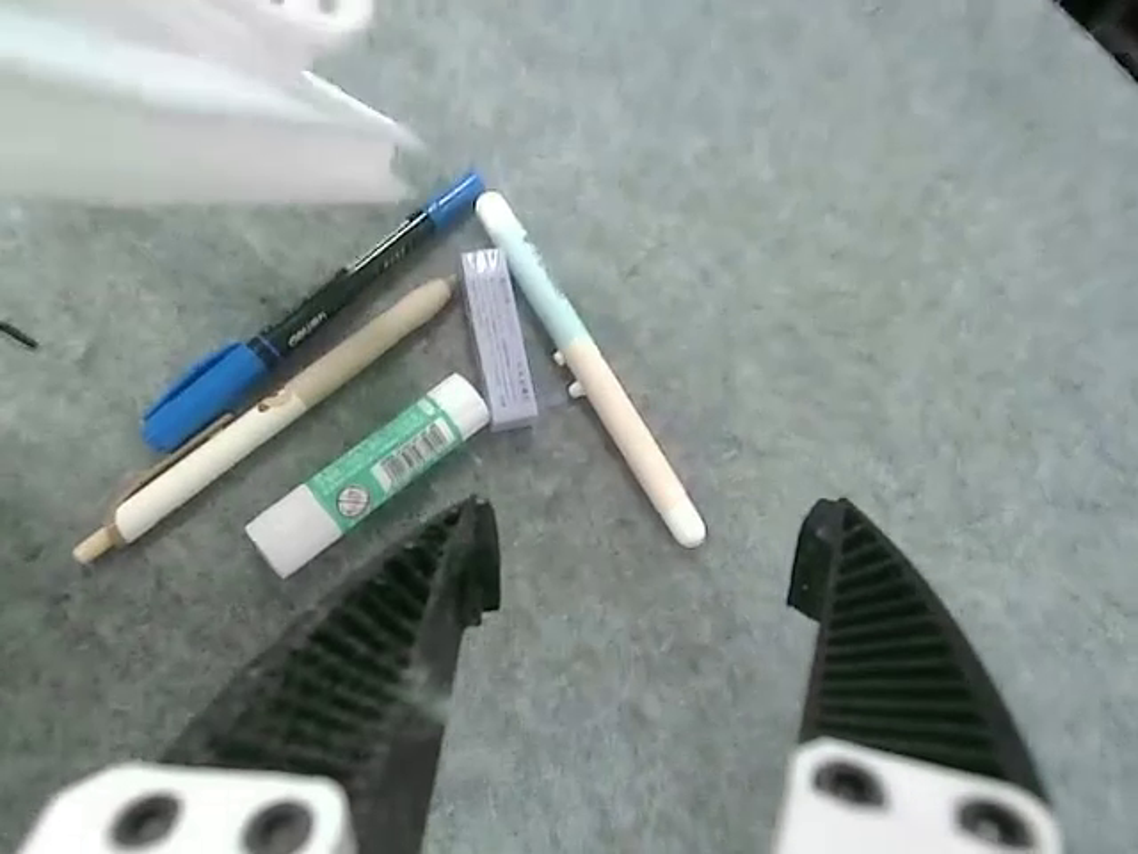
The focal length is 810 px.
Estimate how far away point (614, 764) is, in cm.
25.9
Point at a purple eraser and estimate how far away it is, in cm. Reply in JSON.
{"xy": [500, 340], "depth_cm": 27.1}
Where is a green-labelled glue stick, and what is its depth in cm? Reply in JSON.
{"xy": [365, 477], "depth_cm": 24.9}
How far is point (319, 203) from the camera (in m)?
0.280
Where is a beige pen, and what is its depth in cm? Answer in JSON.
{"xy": [210, 461], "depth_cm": 24.6}
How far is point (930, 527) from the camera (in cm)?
30.1
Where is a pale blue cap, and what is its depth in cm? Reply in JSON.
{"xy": [536, 276], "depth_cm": 28.0}
